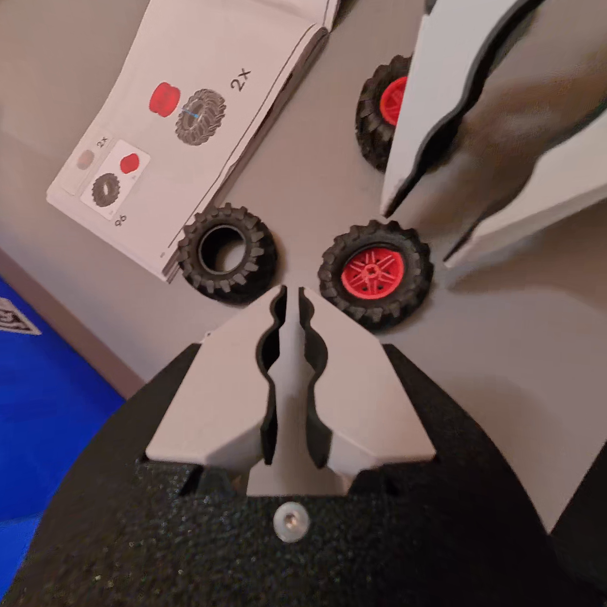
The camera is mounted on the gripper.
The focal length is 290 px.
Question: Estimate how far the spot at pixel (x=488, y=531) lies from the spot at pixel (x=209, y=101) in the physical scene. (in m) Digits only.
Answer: 0.256

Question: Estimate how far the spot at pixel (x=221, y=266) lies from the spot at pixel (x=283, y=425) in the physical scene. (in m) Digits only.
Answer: 0.106

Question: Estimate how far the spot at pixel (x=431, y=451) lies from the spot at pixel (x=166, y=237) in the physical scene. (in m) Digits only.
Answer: 0.191

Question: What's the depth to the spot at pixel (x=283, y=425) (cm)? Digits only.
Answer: 16.5

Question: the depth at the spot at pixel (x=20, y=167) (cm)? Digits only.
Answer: 23.1

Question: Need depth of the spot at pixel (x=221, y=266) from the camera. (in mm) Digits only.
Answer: 189

